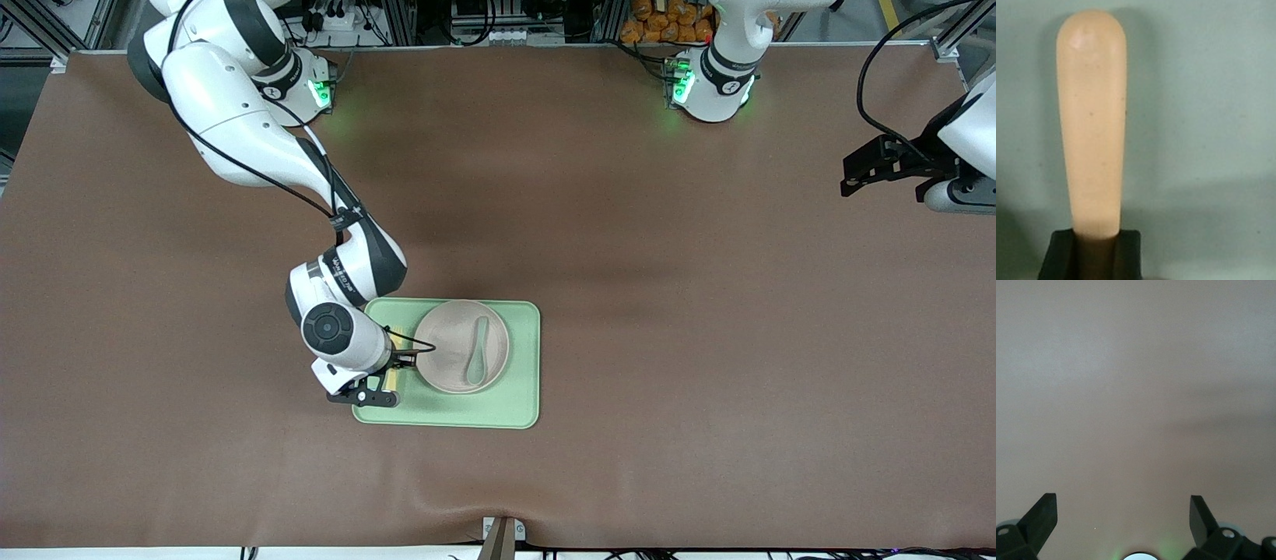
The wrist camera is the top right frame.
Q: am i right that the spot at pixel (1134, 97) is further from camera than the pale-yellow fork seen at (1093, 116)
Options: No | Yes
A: Yes
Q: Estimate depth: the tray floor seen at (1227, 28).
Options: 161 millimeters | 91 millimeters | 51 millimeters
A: 161 millimeters
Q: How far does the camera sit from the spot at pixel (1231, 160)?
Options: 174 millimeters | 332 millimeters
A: 174 millimeters
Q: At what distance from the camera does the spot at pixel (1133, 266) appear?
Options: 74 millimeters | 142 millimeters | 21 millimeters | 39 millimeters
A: 142 millimeters
